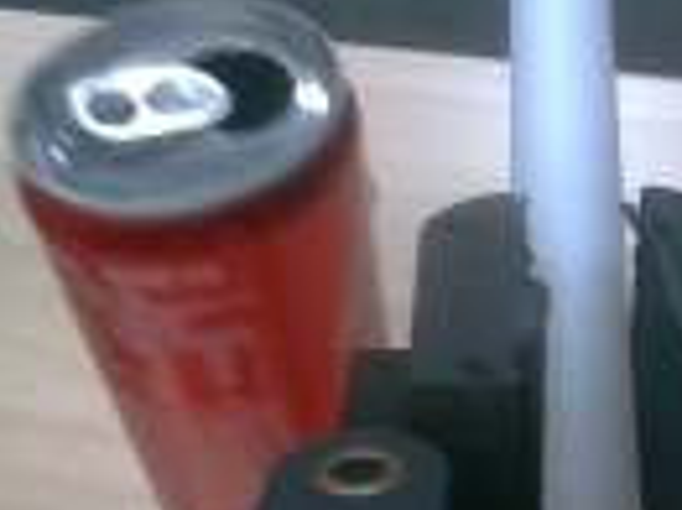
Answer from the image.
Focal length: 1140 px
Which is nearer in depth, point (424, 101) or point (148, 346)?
point (148, 346)
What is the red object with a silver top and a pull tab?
A drink can
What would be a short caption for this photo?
Opened red can beside a gripper holding a white rod
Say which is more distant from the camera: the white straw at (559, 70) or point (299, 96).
point (299, 96)
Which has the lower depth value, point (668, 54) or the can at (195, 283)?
the can at (195, 283)
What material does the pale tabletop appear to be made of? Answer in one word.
Wood
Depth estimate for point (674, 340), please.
approximately 0.081 m
